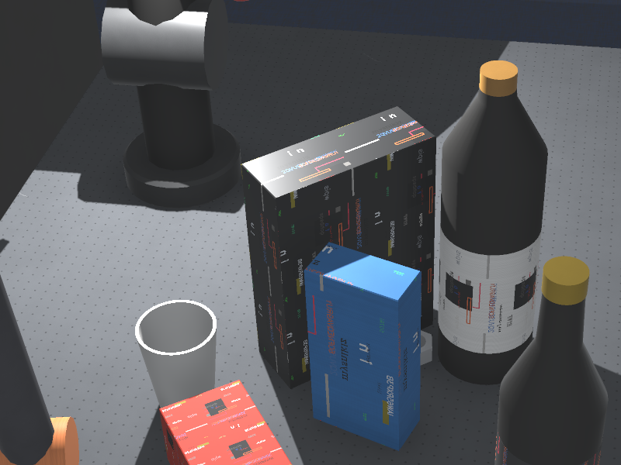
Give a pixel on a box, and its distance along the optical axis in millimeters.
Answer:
(364,343), 1050 millimeters

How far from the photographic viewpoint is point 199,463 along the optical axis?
3.353 ft

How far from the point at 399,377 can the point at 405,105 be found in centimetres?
56.8

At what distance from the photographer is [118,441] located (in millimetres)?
1134

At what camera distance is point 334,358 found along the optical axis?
1.081 meters

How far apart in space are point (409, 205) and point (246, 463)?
0.274m

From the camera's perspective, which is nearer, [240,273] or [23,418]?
[23,418]

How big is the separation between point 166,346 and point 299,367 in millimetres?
123

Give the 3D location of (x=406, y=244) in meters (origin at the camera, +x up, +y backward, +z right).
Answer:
(-0.011, -1.153, 0.087)

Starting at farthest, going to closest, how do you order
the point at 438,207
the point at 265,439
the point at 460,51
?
the point at 460,51 → the point at 438,207 → the point at 265,439

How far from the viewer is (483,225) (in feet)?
3.461

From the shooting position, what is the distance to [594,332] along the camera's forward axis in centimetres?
121.7

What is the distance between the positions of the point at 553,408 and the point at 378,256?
0.311 metres

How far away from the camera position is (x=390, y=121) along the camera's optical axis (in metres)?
1.121

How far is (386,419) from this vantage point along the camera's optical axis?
3.585ft

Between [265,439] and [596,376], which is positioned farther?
[265,439]

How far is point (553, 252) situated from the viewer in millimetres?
1315

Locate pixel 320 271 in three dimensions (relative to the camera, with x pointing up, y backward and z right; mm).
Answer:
(-32, -1033, 9)
